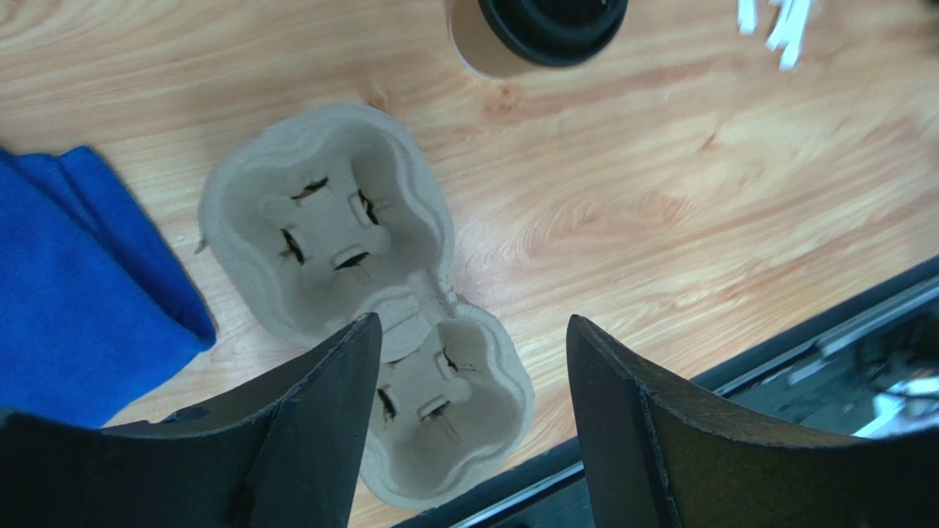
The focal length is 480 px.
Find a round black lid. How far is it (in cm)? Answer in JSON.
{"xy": [555, 31], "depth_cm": 23.6}
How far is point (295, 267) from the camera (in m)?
0.25
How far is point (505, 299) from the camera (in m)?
0.36
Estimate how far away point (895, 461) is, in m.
0.04
